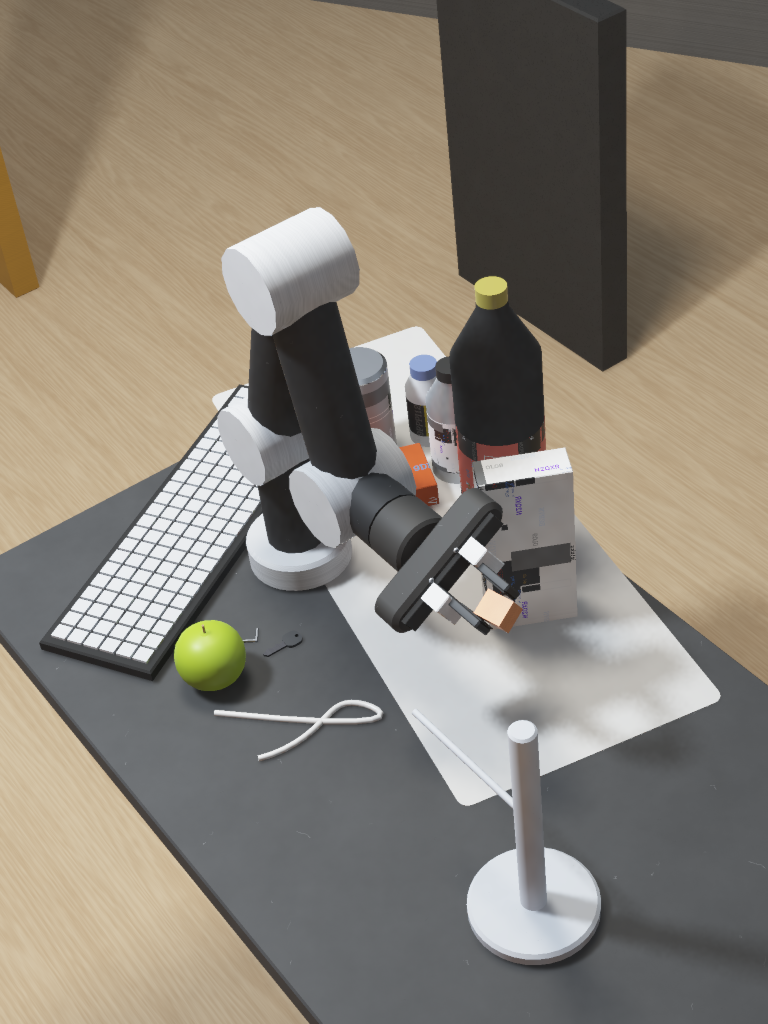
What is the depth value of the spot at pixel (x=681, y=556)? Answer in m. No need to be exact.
Around 2.8 m
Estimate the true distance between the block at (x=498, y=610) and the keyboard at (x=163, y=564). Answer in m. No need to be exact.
Around 0.5 m
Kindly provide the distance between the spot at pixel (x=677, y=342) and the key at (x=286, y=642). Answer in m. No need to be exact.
Around 1.7 m
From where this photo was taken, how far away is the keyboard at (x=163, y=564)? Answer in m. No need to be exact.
Around 1.8 m
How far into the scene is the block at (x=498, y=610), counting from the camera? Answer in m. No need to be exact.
Around 1.5 m
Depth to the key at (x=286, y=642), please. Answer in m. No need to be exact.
Around 1.7 m
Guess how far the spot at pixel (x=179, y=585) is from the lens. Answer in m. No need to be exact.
Around 1.8 m
